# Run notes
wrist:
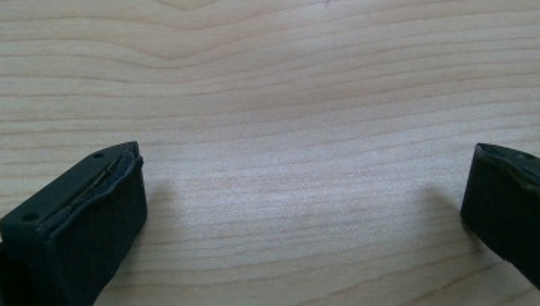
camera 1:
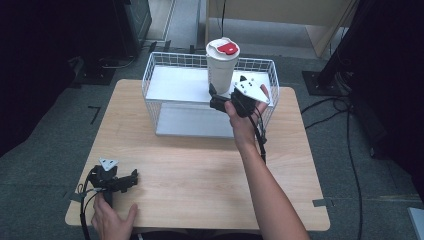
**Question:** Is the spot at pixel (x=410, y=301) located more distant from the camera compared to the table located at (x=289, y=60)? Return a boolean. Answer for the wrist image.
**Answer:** False

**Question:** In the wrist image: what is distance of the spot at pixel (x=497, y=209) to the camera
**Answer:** 8.2 cm

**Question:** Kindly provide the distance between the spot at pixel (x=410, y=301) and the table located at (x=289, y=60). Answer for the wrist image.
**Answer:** 11.0 cm

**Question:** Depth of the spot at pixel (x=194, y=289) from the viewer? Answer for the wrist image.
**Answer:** 11.4 cm

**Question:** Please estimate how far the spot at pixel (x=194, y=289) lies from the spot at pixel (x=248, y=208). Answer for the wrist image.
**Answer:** 3.4 cm

